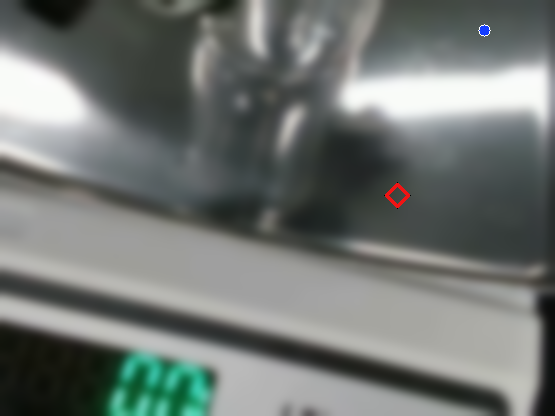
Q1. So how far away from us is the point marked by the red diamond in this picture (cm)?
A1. Approx. 16.4 cm.

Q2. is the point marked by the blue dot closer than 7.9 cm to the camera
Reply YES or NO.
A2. NO.

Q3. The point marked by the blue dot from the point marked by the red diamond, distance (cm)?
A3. Approx. 6.6 cm.

